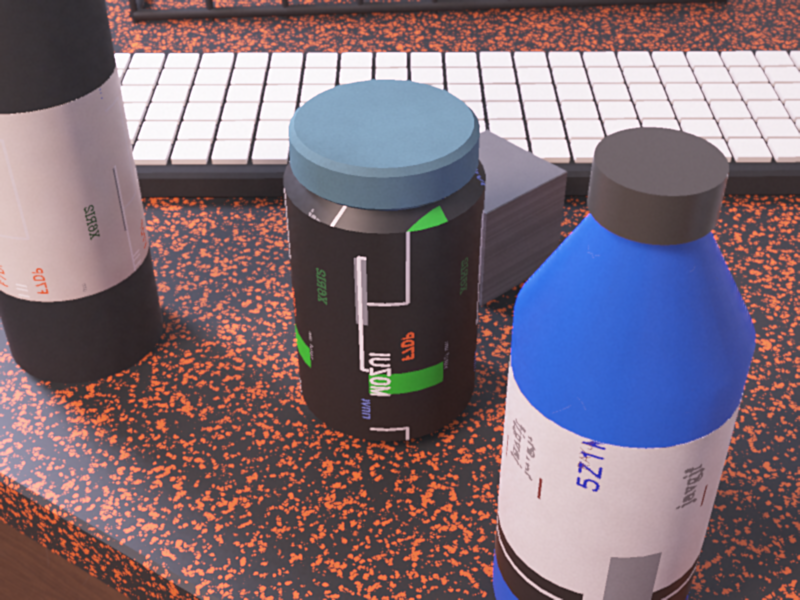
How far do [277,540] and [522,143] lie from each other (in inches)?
9.68

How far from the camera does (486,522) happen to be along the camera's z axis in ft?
1.171

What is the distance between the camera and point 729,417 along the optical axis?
0.870 feet

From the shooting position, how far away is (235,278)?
0.462 metres

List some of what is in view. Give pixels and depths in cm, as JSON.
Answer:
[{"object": "jar", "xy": [385, 255], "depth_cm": 32.8}]

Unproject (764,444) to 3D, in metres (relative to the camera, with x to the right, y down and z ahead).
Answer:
(0.130, 0.052, 0.384)

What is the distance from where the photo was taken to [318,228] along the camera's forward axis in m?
0.330

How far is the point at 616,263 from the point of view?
24.6 centimetres

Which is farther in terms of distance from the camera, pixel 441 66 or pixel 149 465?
pixel 441 66

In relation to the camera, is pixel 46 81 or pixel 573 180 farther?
pixel 573 180

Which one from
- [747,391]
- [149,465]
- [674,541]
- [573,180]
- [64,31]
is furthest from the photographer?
[573,180]

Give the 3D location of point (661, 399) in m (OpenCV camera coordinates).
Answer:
(0.060, 0.023, 0.248)

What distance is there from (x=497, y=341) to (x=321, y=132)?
0.135 metres

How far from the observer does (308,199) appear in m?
0.332

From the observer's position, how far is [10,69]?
1.082ft

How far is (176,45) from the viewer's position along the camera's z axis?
2.100 ft

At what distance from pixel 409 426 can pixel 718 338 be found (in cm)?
14.7

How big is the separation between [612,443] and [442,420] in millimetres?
128
